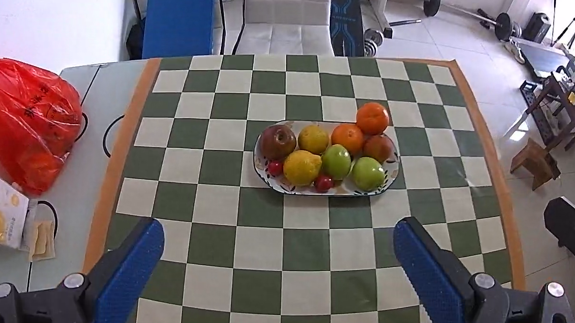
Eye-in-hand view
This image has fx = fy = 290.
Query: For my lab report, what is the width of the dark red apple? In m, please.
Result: 0.064 m.
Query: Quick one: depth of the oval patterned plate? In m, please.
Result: 0.498 m.
